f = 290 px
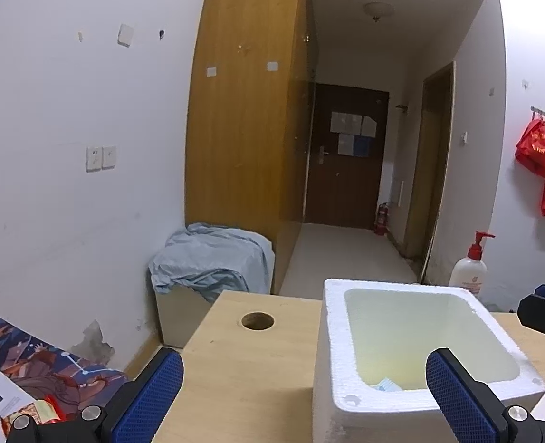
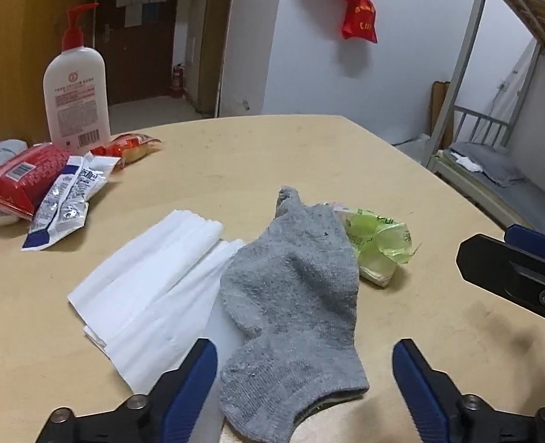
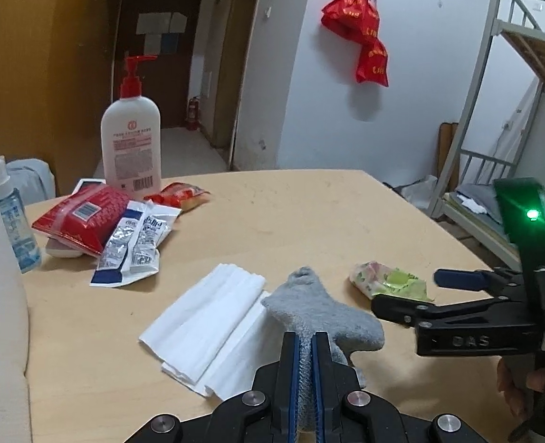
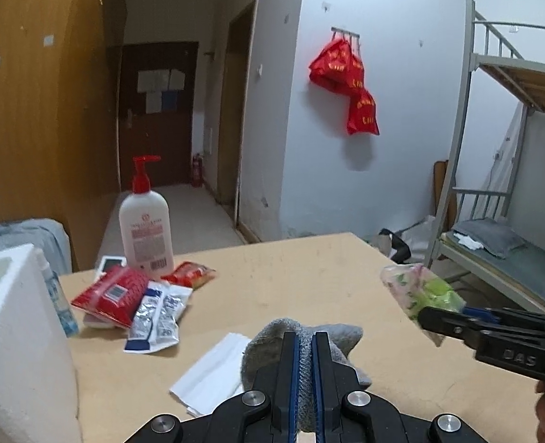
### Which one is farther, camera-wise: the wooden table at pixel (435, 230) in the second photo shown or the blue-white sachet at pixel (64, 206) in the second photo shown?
The farther one is the wooden table.

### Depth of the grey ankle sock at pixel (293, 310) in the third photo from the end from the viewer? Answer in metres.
About 0.15 m from the camera.

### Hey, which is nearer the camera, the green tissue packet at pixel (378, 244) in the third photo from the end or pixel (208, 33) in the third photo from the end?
Going with the green tissue packet at pixel (378, 244) in the third photo from the end.

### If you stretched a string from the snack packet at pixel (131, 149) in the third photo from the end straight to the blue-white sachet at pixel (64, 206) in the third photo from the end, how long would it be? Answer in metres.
It comes to 0.11 m.

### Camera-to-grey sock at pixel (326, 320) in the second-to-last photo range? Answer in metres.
Maybe 0.14 m.

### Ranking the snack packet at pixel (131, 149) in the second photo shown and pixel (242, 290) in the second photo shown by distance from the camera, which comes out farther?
The snack packet at pixel (131, 149) in the second photo shown is further.

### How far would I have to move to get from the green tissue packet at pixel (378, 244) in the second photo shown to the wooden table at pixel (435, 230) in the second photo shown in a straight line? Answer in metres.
Around 0.12 m.

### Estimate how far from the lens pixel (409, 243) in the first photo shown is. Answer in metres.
Roughly 2.94 m from the viewpoint.

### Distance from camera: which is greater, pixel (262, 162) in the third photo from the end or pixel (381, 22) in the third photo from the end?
Pixel (381, 22) in the third photo from the end is further.

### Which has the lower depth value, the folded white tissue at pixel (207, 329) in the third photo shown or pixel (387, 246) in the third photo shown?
I'd say the folded white tissue at pixel (207, 329) in the third photo shown.

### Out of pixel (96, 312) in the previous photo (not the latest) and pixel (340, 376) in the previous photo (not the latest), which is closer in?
The nearer one is pixel (340, 376) in the previous photo (not the latest).

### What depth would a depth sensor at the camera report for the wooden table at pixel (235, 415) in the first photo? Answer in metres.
About 0.29 m from the camera.

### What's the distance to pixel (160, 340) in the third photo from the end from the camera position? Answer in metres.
Maybe 0.13 m.

